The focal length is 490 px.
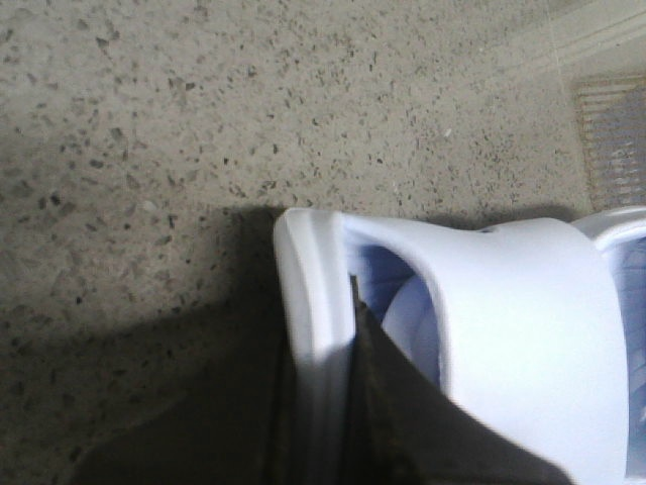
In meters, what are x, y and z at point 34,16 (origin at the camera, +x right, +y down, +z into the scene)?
(-0.063, -0.044, 0.108)

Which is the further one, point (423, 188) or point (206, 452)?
point (423, 188)

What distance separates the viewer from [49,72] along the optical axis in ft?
0.35

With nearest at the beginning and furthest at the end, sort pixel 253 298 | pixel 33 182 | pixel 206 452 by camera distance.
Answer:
pixel 206 452
pixel 33 182
pixel 253 298

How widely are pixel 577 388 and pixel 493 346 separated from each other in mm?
44

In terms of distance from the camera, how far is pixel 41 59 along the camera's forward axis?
107mm

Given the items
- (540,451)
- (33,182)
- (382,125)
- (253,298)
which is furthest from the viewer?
(382,125)

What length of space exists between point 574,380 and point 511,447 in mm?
115

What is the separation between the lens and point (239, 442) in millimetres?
61

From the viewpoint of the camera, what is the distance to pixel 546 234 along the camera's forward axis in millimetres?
188

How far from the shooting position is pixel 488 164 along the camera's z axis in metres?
0.24

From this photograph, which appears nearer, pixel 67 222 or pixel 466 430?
pixel 466 430

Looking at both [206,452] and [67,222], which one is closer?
[206,452]

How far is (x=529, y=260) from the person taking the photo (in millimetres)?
169

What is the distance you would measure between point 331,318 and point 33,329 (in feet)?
0.19

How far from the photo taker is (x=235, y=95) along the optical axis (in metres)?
0.14

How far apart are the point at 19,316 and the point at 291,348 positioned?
0.05 m

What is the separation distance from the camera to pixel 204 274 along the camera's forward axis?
0.408 ft

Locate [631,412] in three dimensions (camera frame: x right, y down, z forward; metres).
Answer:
(0.138, 0.087, 0.224)

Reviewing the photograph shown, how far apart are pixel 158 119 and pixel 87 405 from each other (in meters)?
0.07

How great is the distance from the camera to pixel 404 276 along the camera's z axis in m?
0.16

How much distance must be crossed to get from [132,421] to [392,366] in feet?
0.19

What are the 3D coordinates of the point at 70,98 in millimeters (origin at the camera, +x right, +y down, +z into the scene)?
(-56, -27, 110)
